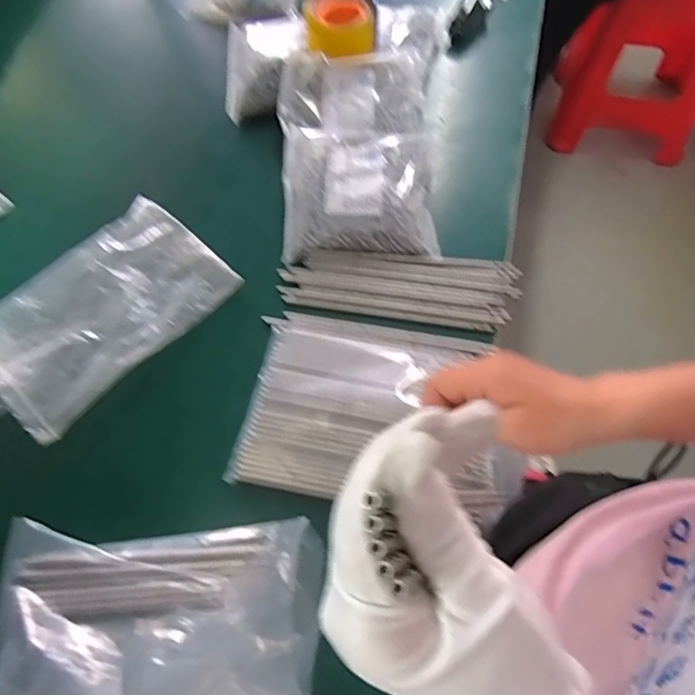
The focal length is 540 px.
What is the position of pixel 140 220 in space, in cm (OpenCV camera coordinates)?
(-27.0, -16.5, 71.8)

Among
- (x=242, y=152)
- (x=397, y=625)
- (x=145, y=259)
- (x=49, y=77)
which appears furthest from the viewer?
(x=49, y=77)

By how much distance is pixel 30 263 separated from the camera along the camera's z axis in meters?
0.805

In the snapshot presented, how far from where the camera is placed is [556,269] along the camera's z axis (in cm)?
145.3

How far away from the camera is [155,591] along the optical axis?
516 mm

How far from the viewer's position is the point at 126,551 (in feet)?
1.767

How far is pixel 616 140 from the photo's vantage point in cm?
152.3

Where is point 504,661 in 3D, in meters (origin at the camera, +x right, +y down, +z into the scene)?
(0.047, 0.094, 0.159)

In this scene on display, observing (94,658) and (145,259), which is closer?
(94,658)

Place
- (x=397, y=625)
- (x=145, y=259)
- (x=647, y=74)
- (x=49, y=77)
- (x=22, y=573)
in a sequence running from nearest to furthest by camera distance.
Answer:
(x=397, y=625)
(x=22, y=573)
(x=145, y=259)
(x=49, y=77)
(x=647, y=74)

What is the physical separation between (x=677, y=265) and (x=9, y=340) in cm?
156.1

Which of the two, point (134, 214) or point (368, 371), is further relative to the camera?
point (134, 214)

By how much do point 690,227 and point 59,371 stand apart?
1585mm

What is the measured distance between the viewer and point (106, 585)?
0.523m

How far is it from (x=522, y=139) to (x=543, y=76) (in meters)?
1.150

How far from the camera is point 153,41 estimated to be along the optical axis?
1032 mm

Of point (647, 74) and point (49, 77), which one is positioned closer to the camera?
point (49, 77)

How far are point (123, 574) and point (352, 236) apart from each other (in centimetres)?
44.2

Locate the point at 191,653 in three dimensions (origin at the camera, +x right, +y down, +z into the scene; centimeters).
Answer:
(-13.6, 26.6, 46.8)

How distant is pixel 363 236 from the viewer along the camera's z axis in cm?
66.5

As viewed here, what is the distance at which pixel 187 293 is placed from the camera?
2.226 feet

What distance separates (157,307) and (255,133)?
308 millimetres

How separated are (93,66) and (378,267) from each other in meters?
0.720
